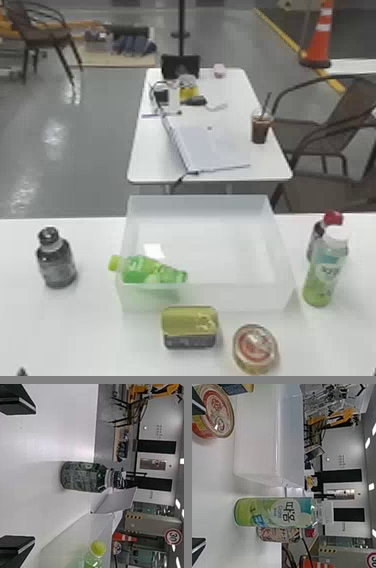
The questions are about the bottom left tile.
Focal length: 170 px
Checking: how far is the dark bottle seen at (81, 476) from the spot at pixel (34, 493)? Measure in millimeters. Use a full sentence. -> Taking depth into account, the dark bottle seen at (81, 476) and the spot at pixel (34, 493) are 97 mm apart.
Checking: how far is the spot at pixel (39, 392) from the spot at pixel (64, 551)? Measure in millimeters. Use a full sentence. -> Taking depth into account, the spot at pixel (39, 392) and the spot at pixel (64, 551) are 291 mm apart.
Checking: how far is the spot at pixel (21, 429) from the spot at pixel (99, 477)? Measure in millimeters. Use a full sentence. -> Taking depth into account, the spot at pixel (21, 429) and the spot at pixel (99, 477) are 164 mm apart.
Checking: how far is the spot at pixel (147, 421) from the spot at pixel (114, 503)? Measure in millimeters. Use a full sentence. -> Taking depth into account, the spot at pixel (147, 421) and the spot at pixel (114, 503) are 7990 mm apart.
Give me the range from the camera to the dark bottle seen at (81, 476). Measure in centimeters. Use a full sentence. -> In camera coordinates, the dark bottle seen at (81, 476) has a depth of 35.7 cm.
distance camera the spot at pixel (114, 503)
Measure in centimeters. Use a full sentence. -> Along the camera's viewing axis, the spot at pixel (114, 503) is 105.1 cm out.
